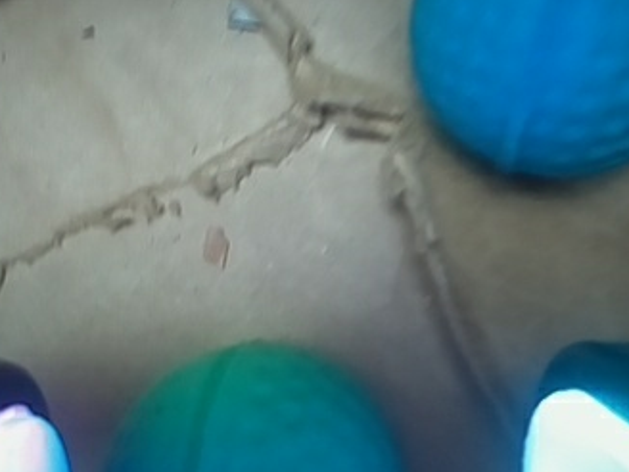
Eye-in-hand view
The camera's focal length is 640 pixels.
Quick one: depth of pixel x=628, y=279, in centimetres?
10.4
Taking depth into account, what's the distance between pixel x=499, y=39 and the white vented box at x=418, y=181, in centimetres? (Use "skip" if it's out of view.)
skip
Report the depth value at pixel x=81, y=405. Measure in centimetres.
10.2
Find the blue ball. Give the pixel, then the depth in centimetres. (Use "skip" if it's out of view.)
x=566, y=27, 7.6 cm
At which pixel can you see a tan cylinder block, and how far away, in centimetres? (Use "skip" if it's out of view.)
skip
